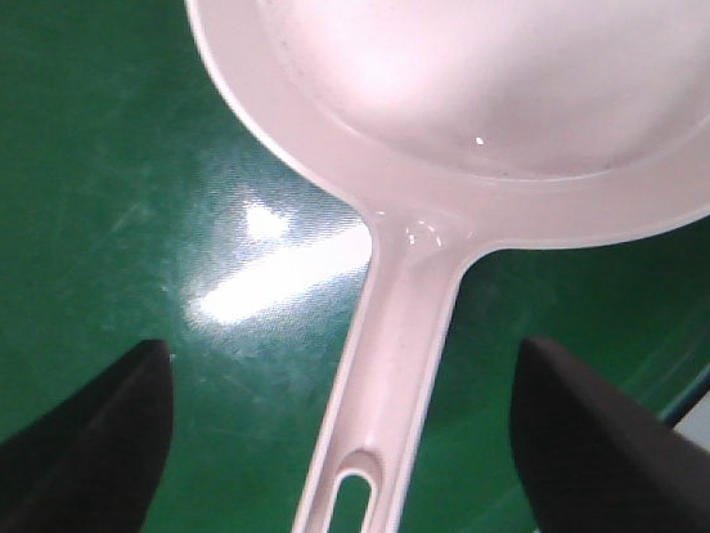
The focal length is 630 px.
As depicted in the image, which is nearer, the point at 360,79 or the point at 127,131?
the point at 360,79

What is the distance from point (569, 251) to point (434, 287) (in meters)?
0.087

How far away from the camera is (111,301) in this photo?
0.298m

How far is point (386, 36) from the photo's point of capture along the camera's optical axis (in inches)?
9.67

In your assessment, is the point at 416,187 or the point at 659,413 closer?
the point at 416,187

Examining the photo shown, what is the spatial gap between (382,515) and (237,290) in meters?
0.127

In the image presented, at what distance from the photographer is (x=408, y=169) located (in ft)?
0.798

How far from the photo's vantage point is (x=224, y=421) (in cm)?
30.2

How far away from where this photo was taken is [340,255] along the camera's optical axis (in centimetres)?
27.3

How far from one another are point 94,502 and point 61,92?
9.52 inches

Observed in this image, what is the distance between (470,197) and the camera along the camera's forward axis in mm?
226

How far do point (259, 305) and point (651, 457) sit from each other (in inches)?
8.67

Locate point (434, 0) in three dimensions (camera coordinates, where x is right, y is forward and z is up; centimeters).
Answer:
(3.0, 23.9, 10.2)

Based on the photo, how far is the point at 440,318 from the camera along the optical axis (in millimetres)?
193

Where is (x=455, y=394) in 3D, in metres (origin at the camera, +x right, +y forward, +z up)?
(0.043, 0.279, -0.055)

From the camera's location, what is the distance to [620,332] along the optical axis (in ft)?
0.853

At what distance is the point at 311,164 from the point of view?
8.15 inches

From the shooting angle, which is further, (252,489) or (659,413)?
(252,489)

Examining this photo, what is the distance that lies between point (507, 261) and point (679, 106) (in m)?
0.085

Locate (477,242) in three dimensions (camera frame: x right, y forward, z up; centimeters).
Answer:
(3.8, 19.6, 0.7)

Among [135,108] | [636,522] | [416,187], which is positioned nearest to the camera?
[636,522]

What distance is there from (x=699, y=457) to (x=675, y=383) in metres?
0.197

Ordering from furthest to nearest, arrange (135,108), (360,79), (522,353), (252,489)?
(252,489)
(135,108)
(360,79)
(522,353)
